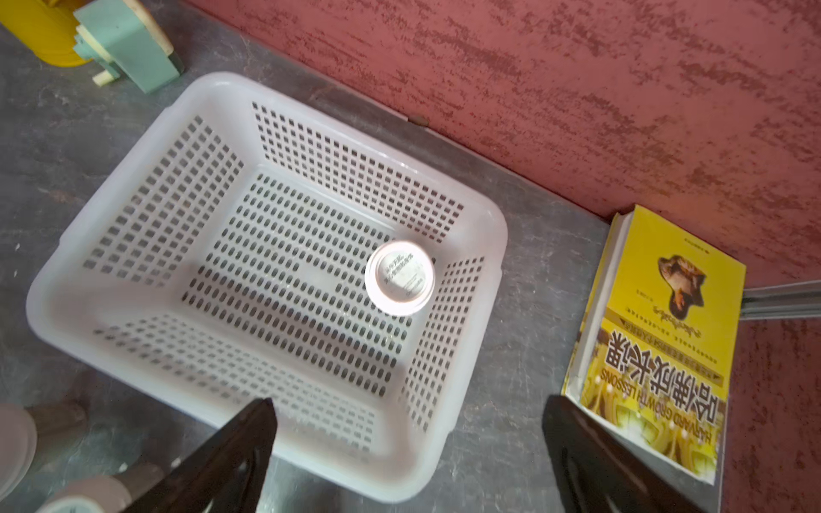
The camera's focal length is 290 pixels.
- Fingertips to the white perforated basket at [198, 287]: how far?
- 33.9 cm
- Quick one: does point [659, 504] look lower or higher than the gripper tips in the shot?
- lower
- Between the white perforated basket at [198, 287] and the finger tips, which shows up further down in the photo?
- the finger tips
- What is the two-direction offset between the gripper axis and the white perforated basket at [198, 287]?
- 24.3 cm left, then 9.6 cm down
